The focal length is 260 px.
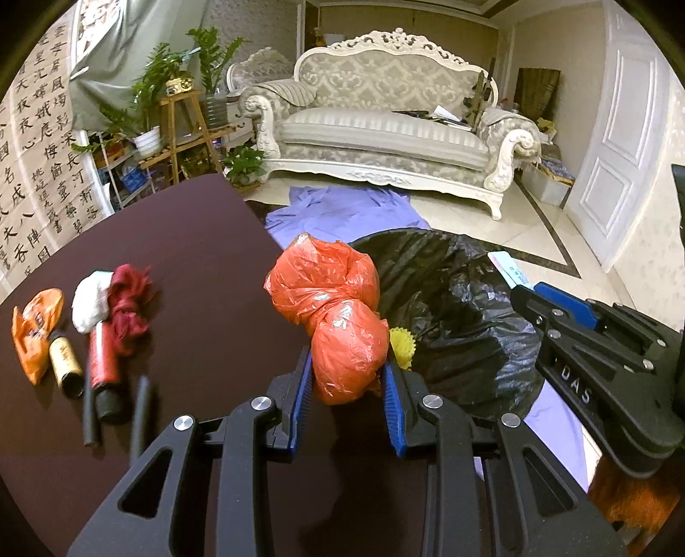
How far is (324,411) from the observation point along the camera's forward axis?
4.81 inches

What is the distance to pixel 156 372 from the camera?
0.411 ft

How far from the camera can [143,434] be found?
0.309 feet

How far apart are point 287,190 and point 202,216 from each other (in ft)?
4.716

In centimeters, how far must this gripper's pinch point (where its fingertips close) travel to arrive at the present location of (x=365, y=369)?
3.4

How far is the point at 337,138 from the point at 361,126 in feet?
0.510

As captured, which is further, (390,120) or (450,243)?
(390,120)

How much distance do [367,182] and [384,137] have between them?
15.08 inches

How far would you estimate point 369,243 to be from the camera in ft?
1.075

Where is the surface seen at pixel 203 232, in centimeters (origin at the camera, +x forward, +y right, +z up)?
(22.2, -13.7, 5.4)

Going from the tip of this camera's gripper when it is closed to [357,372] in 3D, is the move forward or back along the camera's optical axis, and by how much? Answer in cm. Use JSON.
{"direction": "back", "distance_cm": 3.3}

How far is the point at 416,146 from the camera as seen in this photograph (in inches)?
49.33

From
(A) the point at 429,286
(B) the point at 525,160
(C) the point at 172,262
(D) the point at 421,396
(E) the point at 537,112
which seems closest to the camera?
(D) the point at 421,396

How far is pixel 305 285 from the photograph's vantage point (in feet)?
0.391

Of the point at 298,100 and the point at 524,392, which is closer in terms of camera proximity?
the point at 524,392

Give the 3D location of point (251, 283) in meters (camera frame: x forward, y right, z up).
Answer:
(0.180, -0.067, 0.004)

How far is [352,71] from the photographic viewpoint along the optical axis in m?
1.478

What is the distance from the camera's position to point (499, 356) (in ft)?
0.858

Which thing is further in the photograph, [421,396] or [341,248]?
[341,248]

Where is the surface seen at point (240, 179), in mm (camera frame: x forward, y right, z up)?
(1353, -616, 640)

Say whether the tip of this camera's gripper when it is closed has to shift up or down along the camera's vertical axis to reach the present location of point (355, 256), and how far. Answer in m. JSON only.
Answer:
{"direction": "up", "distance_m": 0.051}

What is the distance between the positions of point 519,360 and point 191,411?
30.2 cm

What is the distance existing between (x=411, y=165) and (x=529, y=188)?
1.507 meters

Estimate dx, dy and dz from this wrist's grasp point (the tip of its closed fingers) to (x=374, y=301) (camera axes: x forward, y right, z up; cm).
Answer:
(-0.8, 1.4, 2.9)

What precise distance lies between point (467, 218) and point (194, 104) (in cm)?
164.9

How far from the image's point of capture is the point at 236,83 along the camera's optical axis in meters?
2.036

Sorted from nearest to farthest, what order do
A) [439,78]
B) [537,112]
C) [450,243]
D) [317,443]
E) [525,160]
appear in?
[317,443] → [450,243] → [525,160] → [439,78] → [537,112]
